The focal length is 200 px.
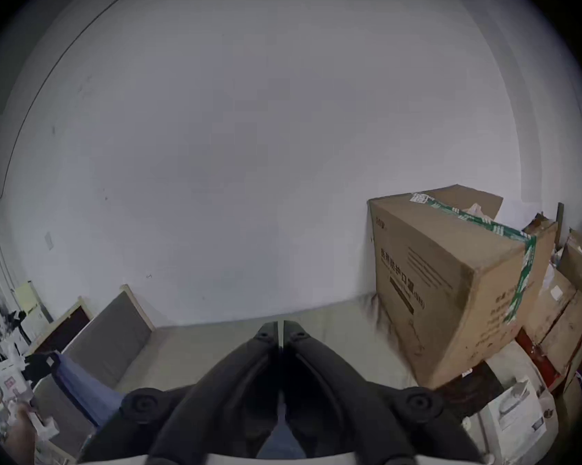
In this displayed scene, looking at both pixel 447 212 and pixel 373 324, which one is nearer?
pixel 447 212

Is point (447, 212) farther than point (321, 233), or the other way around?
point (321, 233)

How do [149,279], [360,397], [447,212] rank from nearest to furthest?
[360,397] → [447,212] → [149,279]

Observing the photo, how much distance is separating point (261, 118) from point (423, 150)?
0.72m

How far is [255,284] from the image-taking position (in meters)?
0.95

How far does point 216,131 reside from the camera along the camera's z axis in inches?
28.17

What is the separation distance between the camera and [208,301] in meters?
0.99

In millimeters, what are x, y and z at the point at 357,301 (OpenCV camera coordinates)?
(354, 355, 949)

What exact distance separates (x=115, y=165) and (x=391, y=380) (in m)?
1.60

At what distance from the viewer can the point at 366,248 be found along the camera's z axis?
35.01 inches

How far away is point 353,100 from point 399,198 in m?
0.46

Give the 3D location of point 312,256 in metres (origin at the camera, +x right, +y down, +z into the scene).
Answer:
(0.099, 0.111, 0.902)

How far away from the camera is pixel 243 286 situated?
3.136 feet

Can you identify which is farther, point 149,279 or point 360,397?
point 149,279

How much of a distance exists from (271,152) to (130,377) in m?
1.41

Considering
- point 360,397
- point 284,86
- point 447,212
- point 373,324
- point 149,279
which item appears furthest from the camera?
point 149,279

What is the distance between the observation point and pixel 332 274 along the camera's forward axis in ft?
3.06

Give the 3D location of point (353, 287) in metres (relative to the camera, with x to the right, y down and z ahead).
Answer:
(0.330, 0.281, 0.960)

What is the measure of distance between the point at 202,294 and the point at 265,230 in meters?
0.53

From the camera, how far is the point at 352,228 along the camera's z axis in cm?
85.8

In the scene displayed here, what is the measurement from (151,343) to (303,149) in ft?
4.72

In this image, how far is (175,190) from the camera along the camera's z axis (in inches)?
31.32

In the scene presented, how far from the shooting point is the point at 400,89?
62.4 centimetres
